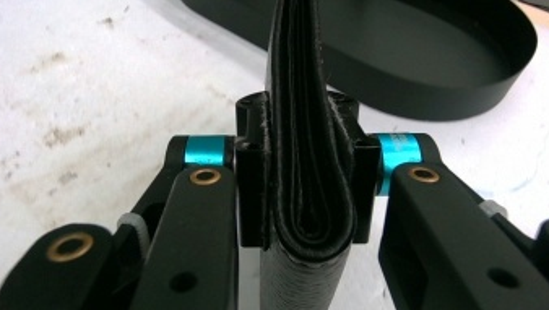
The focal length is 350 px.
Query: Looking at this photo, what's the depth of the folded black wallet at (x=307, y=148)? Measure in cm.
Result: 9.0cm.
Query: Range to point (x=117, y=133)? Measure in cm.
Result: 20.1cm.
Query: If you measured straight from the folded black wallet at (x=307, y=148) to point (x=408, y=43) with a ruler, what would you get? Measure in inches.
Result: 8.7in.
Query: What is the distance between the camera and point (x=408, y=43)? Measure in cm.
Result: 27.1cm.
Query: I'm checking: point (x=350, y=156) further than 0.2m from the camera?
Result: No.
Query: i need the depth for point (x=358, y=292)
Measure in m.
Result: 0.157m.
